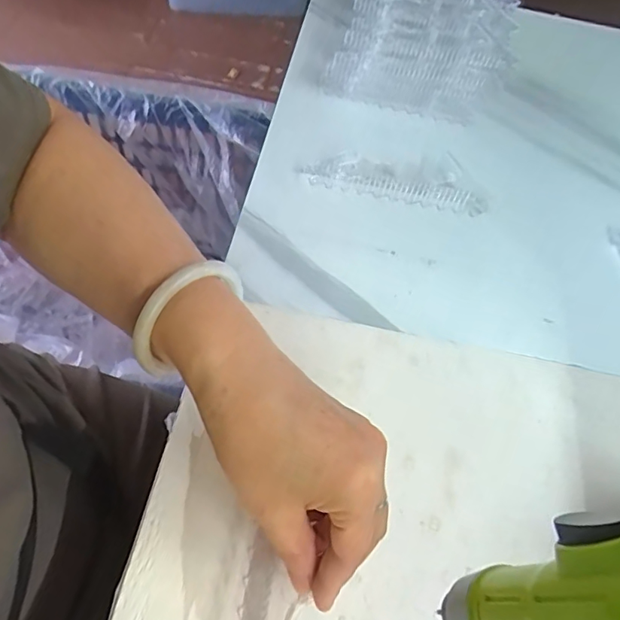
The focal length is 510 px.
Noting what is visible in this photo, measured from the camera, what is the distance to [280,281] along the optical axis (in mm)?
409

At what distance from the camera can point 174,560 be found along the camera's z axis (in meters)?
0.292

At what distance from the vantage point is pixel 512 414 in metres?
0.365

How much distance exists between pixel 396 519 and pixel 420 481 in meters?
0.030

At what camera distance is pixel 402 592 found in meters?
0.297

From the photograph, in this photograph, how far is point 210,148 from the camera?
0.993 m

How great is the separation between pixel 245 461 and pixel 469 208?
32.9cm

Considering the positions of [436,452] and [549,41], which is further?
[549,41]

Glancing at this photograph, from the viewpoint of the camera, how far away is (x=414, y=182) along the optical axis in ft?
1.516

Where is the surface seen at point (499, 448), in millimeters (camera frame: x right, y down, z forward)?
(130, 95, 351)

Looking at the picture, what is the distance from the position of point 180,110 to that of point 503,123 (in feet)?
2.195

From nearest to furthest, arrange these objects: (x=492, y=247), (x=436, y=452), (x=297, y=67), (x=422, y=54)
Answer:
(x=436, y=452) → (x=492, y=247) → (x=422, y=54) → (x=297, y=67)

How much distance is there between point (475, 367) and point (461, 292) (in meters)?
0.066

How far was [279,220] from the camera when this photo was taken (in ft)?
1.439

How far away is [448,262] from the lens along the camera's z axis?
430mm

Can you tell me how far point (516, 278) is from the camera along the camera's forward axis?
1.385 feet

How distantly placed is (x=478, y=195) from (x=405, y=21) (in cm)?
20.6

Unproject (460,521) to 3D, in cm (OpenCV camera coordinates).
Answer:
(9.4, 13.3, 32.2)

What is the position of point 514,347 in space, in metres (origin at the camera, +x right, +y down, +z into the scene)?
(0.157, 0.029, 0.393)

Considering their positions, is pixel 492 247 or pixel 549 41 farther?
pixel 549 41

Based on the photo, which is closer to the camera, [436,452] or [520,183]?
[436,452]

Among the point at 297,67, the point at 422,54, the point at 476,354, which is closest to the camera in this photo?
the point at 476,354

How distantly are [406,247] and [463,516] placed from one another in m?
0.218
